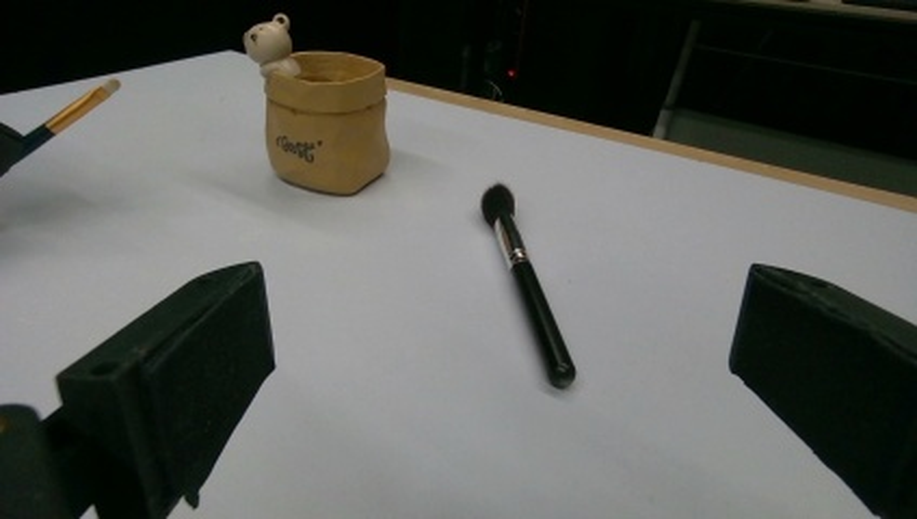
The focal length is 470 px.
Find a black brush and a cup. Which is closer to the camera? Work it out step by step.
Black brush: at (530, 286), depth ≈ 22.8 cm
Cup: at (325, 120), depth ≈ 28.9 cm
Depths: 22.8 < 28.9
Answer: black brush
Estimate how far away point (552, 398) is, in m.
0.19
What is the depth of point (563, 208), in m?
0.32
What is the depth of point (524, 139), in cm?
41.9
